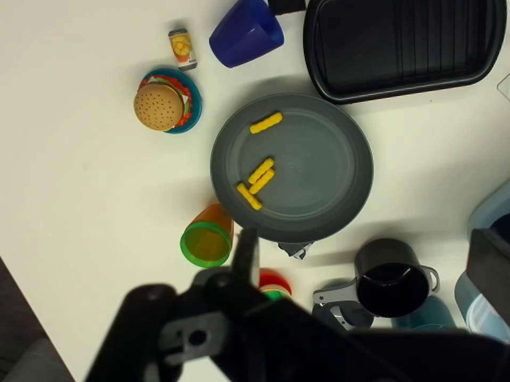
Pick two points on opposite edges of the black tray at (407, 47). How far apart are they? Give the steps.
Actual size ~ 25.7 cm
Opposite edges: (304, 52), (499, 52)
Size in pixels = 499 - 304 = 195 px
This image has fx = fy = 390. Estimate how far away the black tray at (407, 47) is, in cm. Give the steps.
Depth = focal length * actual size / size in pixels = 390 * 25.7 / 195 = 51.4 cm
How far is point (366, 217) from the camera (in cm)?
66.9
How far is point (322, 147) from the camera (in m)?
0.613
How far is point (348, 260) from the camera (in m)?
0.712
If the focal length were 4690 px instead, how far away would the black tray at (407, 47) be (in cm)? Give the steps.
Depth = focal length * actual size / size in pixels = 4690 * 25.7 / 195 = 618.1 cm
